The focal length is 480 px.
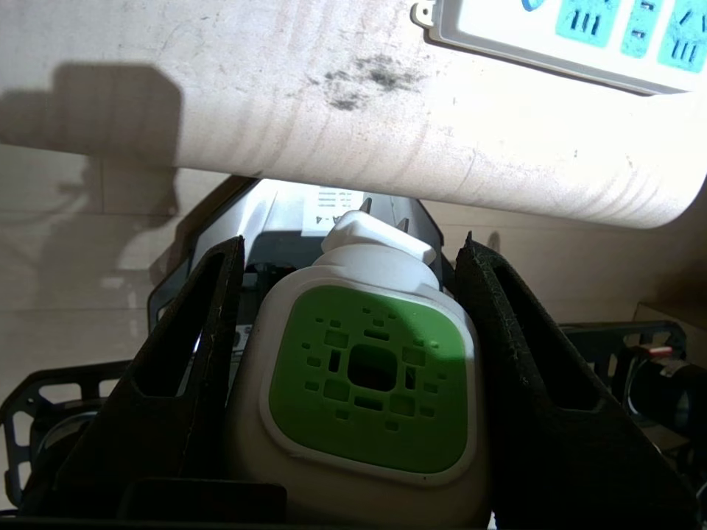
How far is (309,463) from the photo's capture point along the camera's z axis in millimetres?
73

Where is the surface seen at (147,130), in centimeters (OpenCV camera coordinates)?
(-10.2, -6.7, 22.9)

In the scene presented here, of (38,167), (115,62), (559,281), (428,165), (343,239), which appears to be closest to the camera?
(343,239)

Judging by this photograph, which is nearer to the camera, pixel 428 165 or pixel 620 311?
pixel 428 165

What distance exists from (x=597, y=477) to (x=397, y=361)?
0.033 m

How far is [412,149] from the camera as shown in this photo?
0.279m

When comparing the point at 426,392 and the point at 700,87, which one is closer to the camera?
the point at 426,392

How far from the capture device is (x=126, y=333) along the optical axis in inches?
37.81

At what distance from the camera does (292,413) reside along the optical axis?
0.251 ft

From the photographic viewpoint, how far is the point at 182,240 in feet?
3.172

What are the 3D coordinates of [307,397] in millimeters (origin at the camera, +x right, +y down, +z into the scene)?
(-8, 22, 78)

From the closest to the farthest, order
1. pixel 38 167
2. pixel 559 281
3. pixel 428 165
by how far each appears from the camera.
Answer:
pixel 428 165, pixel 38 167, pixel 559 281

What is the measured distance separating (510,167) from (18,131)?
272mm

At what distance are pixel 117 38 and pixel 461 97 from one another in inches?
7.18

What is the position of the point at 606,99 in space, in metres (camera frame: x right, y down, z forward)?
(0.158, -0.104, 0.314)

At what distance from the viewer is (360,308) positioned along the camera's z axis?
0.298ft

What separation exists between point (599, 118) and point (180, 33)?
256 millimetres

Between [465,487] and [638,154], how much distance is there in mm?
330

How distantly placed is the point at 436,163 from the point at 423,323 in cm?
21.1

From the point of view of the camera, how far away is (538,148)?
307mm

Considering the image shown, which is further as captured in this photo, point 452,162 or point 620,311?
point 620,311

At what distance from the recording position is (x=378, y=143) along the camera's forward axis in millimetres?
270

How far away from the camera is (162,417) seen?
7.1cm
